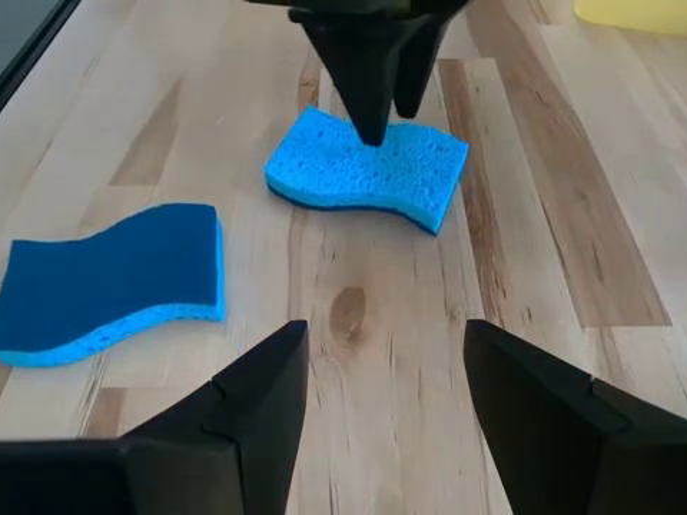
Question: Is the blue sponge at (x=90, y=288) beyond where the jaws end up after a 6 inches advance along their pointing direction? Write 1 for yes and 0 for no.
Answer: 0

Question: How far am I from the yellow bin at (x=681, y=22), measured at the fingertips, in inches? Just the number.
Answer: 15.8

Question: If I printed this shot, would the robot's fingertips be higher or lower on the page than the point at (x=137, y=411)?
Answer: higher

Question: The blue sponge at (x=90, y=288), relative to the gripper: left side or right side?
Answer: left

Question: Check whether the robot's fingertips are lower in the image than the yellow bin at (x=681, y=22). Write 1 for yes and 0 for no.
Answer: 1

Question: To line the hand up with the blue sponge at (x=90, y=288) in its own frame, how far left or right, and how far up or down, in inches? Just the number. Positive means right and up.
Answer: [-5.3, -1.4]

